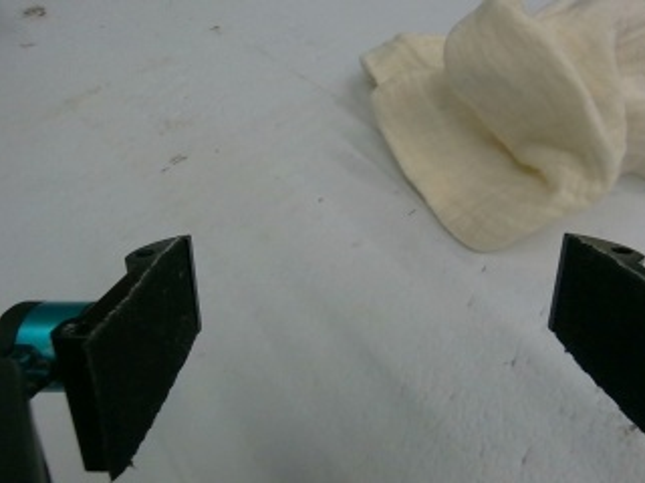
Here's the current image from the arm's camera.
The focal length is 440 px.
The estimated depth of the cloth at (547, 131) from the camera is 0.182 m.
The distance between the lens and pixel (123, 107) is 0.268 m.
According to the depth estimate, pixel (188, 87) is 0.279 m from the camera.
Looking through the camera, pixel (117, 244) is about 0.202 m away.
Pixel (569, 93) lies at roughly 0.166 m from the camera.
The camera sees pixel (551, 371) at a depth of 0.158 m.
